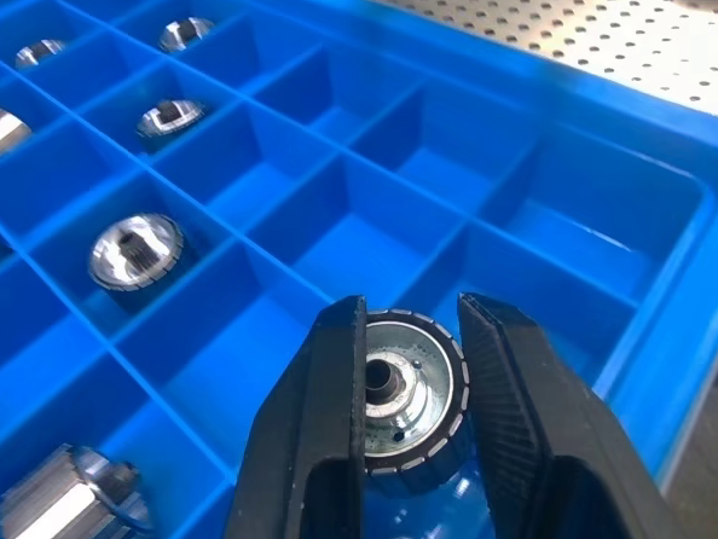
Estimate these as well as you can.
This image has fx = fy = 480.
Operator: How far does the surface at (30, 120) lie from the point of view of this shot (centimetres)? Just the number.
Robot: 23.3
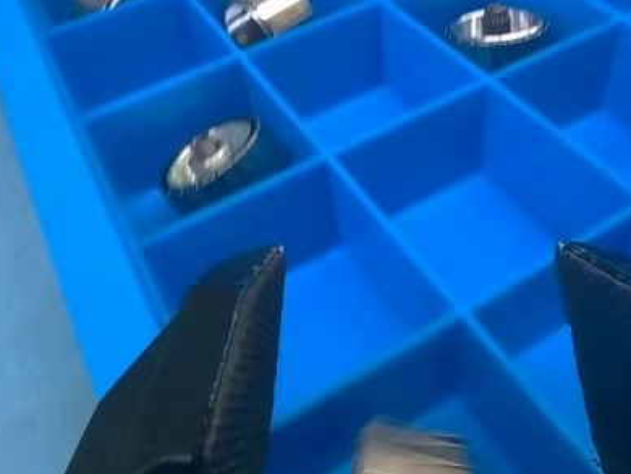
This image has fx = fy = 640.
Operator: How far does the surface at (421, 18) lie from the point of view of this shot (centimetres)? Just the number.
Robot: 21.8
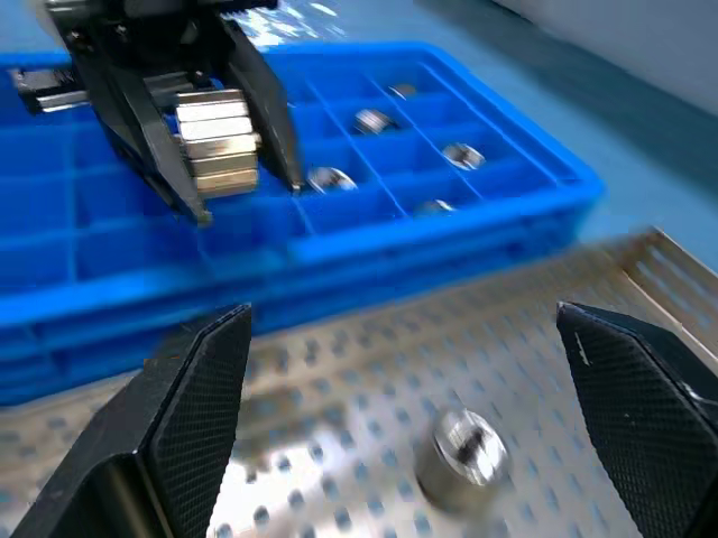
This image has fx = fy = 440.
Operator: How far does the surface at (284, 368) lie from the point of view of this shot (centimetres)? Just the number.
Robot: 21.3
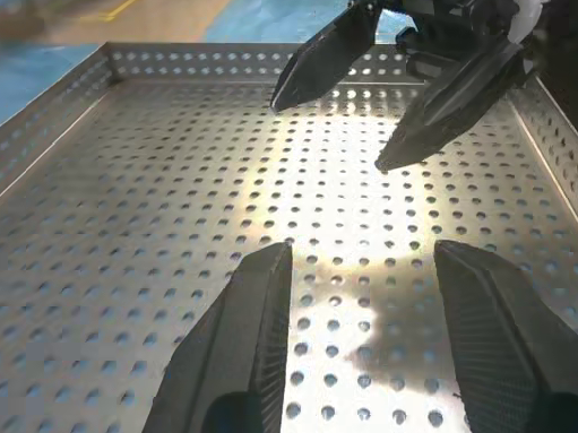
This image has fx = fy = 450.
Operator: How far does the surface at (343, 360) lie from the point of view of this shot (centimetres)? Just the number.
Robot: 20.6
